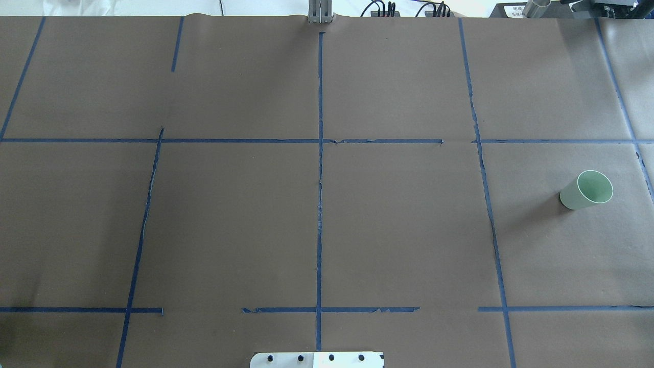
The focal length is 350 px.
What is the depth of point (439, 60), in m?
0.99
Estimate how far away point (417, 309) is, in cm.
76.0
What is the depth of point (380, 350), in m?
0.73
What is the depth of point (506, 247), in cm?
81.1
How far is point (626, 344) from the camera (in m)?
0.74
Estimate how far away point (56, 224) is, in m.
0.82
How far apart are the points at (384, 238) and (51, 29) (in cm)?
110.8
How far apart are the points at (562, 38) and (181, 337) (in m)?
1.26
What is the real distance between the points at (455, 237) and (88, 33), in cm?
114.5
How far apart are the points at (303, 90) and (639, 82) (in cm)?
92.5
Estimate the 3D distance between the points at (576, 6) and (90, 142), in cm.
153.6
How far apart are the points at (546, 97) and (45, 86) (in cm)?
133.5
